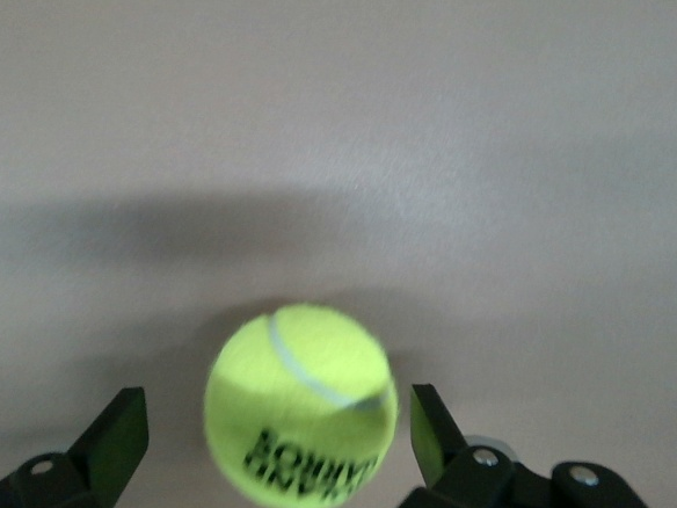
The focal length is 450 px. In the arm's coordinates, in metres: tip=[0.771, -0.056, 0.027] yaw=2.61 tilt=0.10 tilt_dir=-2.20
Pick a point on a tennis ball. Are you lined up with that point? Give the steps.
Tennis ball: at (301, 405)
Going straight down, the gripper lands at: (279, 397)
Gap right in the picture ≈ 0.009 m
Gap up in the picture ≈ 0.005 m
Picture right, in the arm's axes = (cos(yaw), sin(yaw)) = (cos(2.61), sin(2.61)) = (-0.862, 0.507)
Picture up, in the arm's axes = (-sin(yaw), cos(yaw)) = (-0.507, -0.862)
Move = gap right * picture right + gap up * picture up = 0.009 * (-0.862, 0.507) + 0.005 * (-0.507, -0.862) = (-0.010, 0.000) m
New position = tip + move = (0.771, -0.056) + (-0.010, 0.000) = (0.761, -0.056) m
Length of the move = sqrt((-0.010)^2 + 0.000^2) = 0.010 m
Lined up (within 0.02 m)? 0.010 < 0.02, so yes
